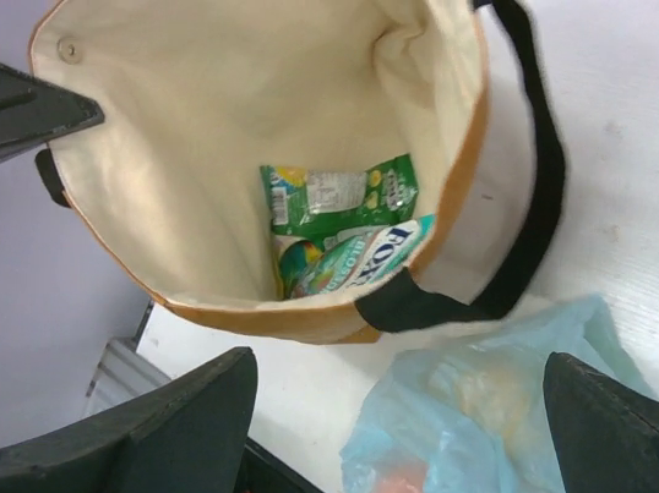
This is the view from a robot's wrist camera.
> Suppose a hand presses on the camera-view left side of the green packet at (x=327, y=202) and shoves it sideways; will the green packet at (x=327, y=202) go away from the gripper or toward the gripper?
toward the gripper
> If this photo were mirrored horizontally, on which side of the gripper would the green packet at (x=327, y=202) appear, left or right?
right
